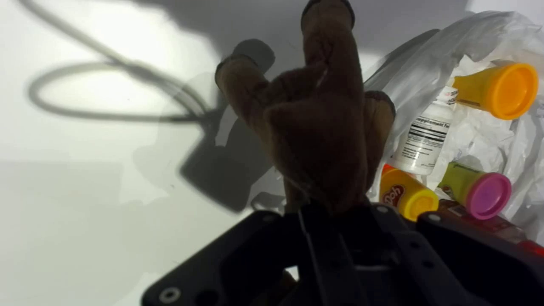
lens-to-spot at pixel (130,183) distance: 263 mm
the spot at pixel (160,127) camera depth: 254 mm
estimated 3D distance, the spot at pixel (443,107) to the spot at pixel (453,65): 47 mm
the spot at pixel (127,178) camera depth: 261 mm
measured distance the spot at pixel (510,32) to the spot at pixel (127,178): 330 mm
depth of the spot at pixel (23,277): 266 mm
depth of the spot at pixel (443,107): 275 mm
